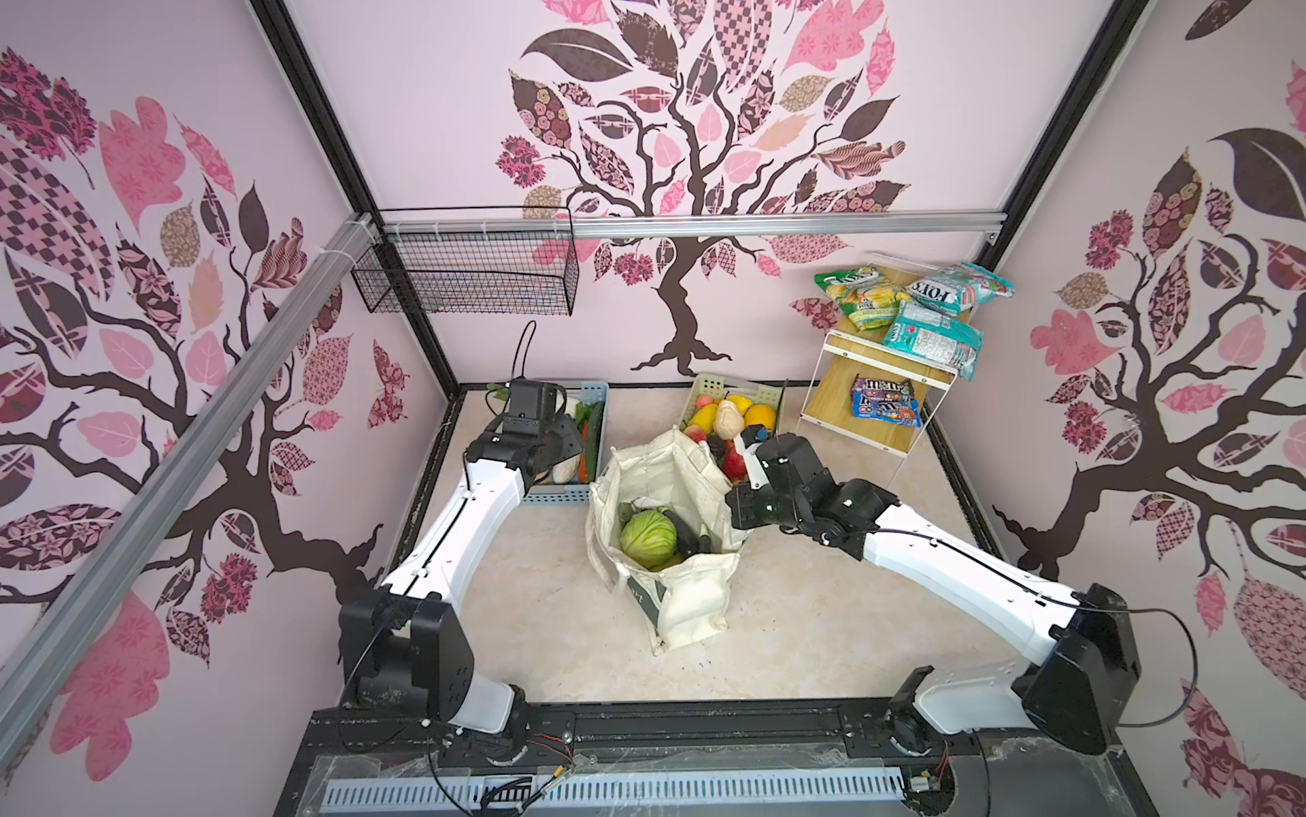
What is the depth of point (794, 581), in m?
0.918
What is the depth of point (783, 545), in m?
0.969
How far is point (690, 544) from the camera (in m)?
0.885
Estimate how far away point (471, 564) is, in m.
0.499
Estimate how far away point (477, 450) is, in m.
0.584
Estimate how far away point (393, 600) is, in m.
0.442
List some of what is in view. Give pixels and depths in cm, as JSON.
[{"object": "yellow banana", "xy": [704, 419], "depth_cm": 109.6}, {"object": "green plastic fruit basket", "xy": [756, 391], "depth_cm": 112.8}, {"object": "beige pear", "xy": [728, 421], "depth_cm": 104.9}, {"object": "white wooden shelf rack", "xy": [862, 386], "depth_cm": 98.3}]
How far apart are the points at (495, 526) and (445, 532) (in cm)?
6.3
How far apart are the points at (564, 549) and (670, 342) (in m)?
0.541
